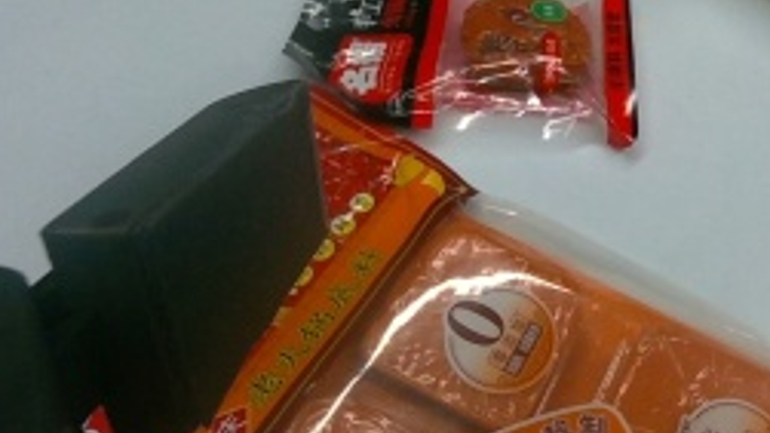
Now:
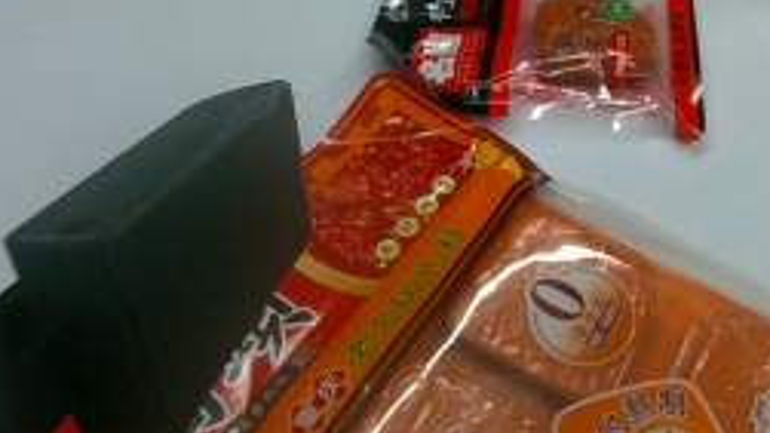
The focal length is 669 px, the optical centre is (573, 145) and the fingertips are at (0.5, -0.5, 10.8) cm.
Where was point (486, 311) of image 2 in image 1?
[400, 339]
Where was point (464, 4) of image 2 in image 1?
[390, 9]
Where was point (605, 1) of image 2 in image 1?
[536, 4]
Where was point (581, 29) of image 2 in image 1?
[510, 33]
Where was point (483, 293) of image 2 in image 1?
[398, 319]
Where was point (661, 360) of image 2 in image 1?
[586, 383]
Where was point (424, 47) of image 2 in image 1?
[346, 56]
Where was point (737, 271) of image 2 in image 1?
[670, 283]
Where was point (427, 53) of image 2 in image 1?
[349, 63]
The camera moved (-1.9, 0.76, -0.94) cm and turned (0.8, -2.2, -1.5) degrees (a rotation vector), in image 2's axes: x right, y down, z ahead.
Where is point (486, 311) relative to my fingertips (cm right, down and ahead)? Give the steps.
Same point in image 1: (400, 339)
Lens distortion: small
Corrected for the turn = (400, 339) rotated by (-0.8, 2.2, 1.5) degrees = (421, 343)
Disparity in x = 421 - 486 = -65 px
Pixels from centre = 421 - 573 = -152 px
Depth = (focal length * move right - pixels from centre * move ahead) / disparity = (669 * (-1.9) - (-152) * (-0.94)) / (-65) = (-1271.1 - 142.88) / (-65) = -1413.98 / (-65) = 21.8 cm
Right of the camera = (x - centre x) * depth / focal length = (486 - 573) * 21.8 / 669 = -2.8 cm
Down from the camera = (y - centre y) * depth / focal length = (311 - 145) * 21.8 / 669 = 5.4 cm
Offset = (right, down, depth) - fingertips = (-2.8, 5.4, 21.8) - (0.5, -0.5, 10.8) = (-3.3, 5.9, 11.0) cm
Between the fingers? no
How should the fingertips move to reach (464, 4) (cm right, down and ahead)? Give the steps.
Same point in image 1: (390, 9)
Lens distortion: small
Corrected for the turn = (390, 9) rotated by (-0.8, 2.2, 1.5) degrees = (421, 16)
Disparity in x = 421 - 464 = -43 px
Pixels from centre = 421 - 573 = -152 px
Depth = (focal length * move right - pixels from centre * move ahead) / disparity = (669 * (-1.9) - (-152) * (-0.94)) / (-43) = (-1271.1 - 142.88) / (-43) = -1413.98 / (-43) = 32.9 cm
Right of the camera = (x - centre x) * depth / focal length = (464 - 573) * 32.9 / 669 = -5.4 cm
Down from the camera = (y - centre y) * depth / focal length = (4 - 145) * 32.9 / 669 = -6.9 cm
Offset = (right, down, depth) - fingertips = (-5.4, -6.9, 32.9) - (0.5, -0.5, 10.8) = (-5.9, -6.4, 22.1) cm
Between the fingers? no
